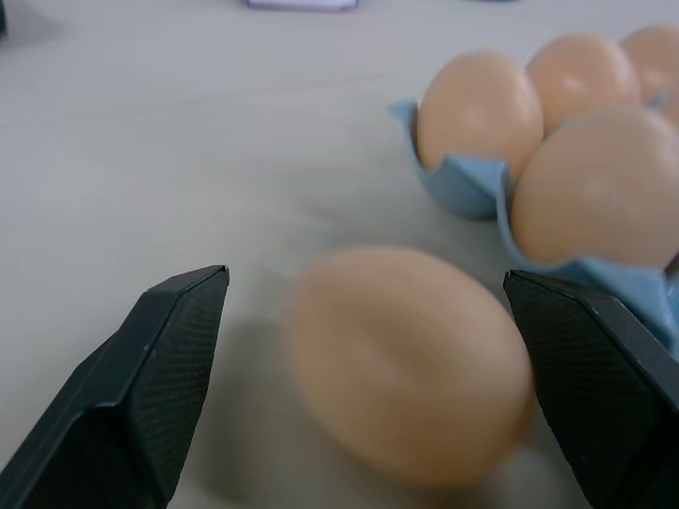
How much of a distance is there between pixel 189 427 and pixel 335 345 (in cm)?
3.0

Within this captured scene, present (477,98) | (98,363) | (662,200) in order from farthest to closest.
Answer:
(477,98) > (662,200) > (98,363)

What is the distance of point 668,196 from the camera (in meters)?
0.091

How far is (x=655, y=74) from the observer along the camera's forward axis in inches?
5.44

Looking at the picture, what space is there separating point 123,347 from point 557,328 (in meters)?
0.076

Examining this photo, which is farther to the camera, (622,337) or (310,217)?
(310,217)

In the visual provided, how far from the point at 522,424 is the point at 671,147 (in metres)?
0.074

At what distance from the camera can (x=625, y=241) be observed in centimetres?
9.5

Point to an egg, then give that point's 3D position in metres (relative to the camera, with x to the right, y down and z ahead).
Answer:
(408,362), at (0.011, 0.018, 0.069)

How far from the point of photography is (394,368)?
6.9cm

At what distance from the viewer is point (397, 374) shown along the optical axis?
69 millimetres

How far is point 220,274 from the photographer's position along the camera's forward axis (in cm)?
9.5

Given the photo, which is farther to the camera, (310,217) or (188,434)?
(310,217)

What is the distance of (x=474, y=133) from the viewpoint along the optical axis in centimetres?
12.7

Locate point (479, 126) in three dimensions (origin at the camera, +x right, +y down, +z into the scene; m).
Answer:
(0.042, -0.039, 0.126)

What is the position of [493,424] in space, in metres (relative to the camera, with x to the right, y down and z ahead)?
(0.025, 0.028, 0.068)

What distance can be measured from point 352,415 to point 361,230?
0.076 m

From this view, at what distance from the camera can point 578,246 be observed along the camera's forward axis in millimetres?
100
